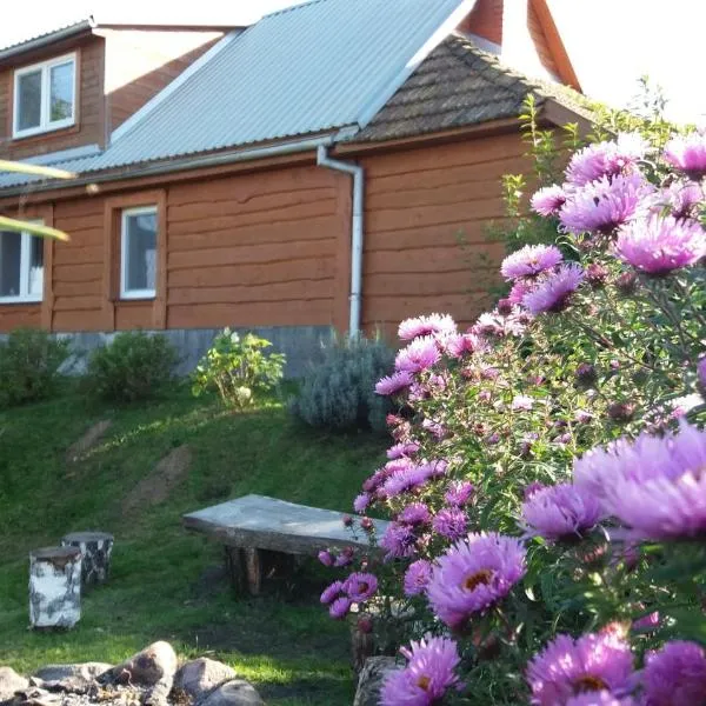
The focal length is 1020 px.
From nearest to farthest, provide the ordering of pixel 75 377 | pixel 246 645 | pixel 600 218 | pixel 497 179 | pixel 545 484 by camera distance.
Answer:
pixel 600 218 < pixel 545 484 < pixel 246 645 < pixel 497 179 < pixel 75 377

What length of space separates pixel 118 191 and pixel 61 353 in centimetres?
287

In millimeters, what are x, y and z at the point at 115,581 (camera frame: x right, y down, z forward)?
(-1540, 1486, 6648)

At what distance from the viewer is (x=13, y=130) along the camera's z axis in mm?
16234

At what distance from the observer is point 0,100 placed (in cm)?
1648

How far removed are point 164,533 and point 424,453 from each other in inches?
174

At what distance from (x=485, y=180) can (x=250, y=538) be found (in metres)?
5.89

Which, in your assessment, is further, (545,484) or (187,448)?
(187,448)

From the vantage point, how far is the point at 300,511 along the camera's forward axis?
646 cm

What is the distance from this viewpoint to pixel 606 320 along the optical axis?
2588 millimetres

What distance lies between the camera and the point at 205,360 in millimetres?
11406

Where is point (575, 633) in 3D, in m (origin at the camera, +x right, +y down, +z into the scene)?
(0.53, 0.66, 2.41)

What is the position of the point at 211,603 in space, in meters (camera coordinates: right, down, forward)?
(-0.84, 1.48, 6.08)

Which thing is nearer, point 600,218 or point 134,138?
point 600,218

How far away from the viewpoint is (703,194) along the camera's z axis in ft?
6.98

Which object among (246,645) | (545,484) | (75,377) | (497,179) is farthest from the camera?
(75,377)

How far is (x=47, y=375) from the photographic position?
12336 mm

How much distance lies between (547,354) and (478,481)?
0.52 metres

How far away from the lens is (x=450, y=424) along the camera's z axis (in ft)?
11.5

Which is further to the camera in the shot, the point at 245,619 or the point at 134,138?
the point at 134,138

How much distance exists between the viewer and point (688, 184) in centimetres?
218

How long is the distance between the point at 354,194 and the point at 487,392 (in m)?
8.19

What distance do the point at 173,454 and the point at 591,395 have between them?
6774 mm
